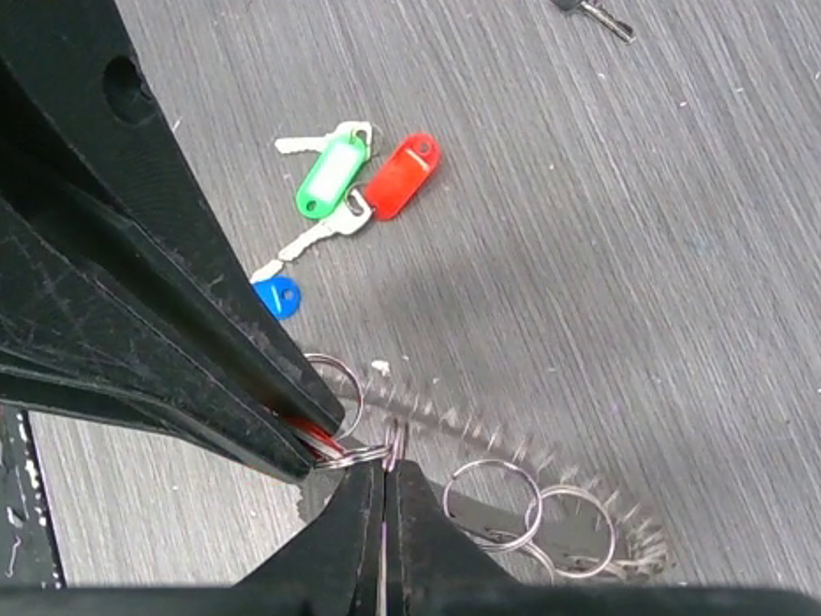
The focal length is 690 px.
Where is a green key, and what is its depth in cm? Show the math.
Location: (344, 154)
Opposite edges: (306, 216), (357, 134)
Span in the image = √((357 − 306)² + (216 − 134)²) = 97 px
True span ≈ 5.0 cm
Distance = focal length × true span / span in the image = 690 × 5.0 / 97 = 35.6 cm
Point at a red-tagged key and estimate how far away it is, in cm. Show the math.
Location: (414, 159)
Opposite edges: (373, 211), (432, 138)
Span in the image = √((432 − 373)² + (211 − 138)²) = 94 px
True span ≈ 4.6 cm
Distance = focal length × true span / span in the image = 690 × 4.6 / 94 = 33.8 cm
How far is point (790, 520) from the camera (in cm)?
30.6
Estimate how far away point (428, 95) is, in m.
0.361
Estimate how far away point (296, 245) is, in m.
0.357
